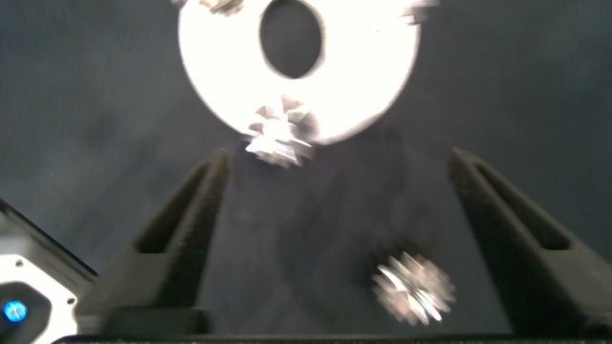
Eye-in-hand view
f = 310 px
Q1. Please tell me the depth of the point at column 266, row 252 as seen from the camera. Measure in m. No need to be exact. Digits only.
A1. 0.25

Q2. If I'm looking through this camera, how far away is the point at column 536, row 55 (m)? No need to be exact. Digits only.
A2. 0.20

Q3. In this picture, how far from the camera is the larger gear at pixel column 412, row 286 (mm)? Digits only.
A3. 244

